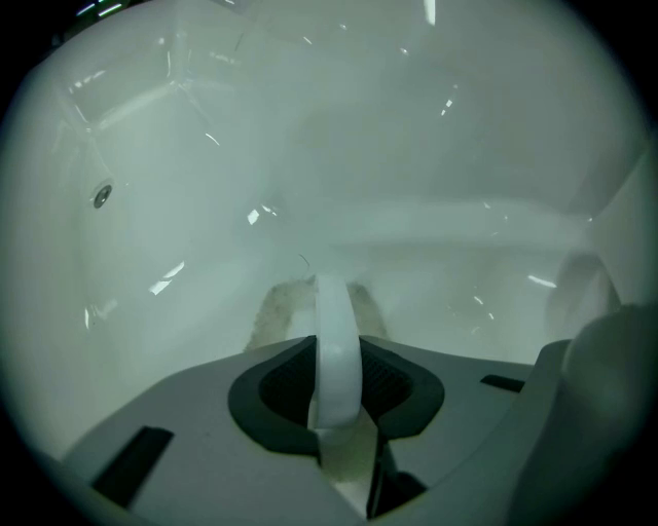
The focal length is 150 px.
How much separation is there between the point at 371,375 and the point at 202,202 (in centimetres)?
33.7

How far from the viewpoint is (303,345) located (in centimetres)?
8.6

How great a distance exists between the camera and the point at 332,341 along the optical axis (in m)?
0.09

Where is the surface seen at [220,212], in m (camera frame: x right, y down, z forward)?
(-0.190, -0.085, 0.231)

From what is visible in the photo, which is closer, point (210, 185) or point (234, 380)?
point (234, 380)

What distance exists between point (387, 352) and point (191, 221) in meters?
0.32

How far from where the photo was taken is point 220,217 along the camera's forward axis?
230 millimetres

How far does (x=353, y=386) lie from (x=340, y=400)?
1.1cm

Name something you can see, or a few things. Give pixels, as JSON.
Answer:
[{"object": "small round metal fitting", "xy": [101, 195]}]

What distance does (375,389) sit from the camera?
67 millimetres

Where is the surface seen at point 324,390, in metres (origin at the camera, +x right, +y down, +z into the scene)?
(-0.003, 0.077, 0.076)

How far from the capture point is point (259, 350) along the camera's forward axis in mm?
77

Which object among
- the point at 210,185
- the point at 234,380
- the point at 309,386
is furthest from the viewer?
the point at 210,185

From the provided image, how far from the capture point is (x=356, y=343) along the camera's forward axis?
0.09 m

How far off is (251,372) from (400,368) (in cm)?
6.2

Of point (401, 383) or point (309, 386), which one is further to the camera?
point (309, 386)

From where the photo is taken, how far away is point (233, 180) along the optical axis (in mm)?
240

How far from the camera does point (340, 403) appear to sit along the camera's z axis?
73mm
